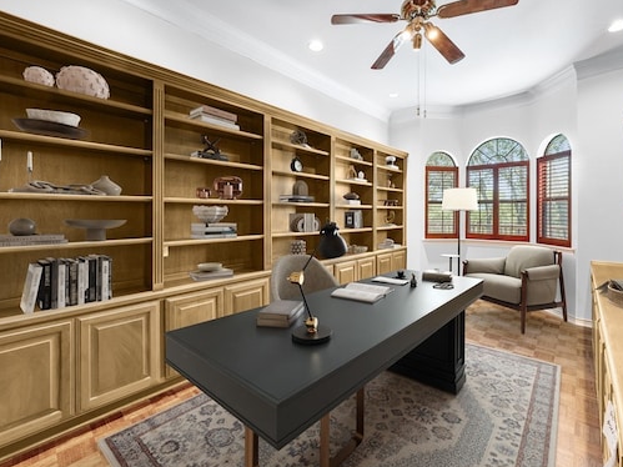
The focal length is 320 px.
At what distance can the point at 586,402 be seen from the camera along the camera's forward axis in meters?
2.11

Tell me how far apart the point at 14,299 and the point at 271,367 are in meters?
2.00

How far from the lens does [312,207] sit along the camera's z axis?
4.00m

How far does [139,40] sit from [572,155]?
474cm

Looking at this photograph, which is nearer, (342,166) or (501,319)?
(501,319)

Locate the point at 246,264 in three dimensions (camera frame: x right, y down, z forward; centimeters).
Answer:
(-63, 30, 334)

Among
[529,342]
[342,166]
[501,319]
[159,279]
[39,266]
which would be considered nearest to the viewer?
[39,266]

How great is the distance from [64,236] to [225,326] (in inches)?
55.7

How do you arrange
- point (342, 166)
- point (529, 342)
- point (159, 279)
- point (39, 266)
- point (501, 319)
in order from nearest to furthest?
1. point (39, 266)
2. point (159, 279)
3. point (529, 342)
4. point (501, 319)
5. point (342, 166)

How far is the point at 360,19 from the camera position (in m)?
2.13

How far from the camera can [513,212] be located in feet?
15.2

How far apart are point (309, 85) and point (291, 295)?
276cm

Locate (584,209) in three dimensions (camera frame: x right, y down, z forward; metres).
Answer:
(3.17, -0.28, 3.42)

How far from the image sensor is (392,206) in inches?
196

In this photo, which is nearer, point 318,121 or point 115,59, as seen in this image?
point 115,59

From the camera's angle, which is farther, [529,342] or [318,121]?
[318,121]

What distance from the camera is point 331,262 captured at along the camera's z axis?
3846 mm

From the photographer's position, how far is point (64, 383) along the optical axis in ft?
6.73

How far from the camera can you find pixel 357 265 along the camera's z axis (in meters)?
4.23

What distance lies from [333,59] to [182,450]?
12.1ft

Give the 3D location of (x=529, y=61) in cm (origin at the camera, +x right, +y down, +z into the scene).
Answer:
(252, -197, 340)

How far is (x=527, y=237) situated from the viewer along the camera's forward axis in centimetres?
448

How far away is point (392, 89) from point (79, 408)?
15.1 ft
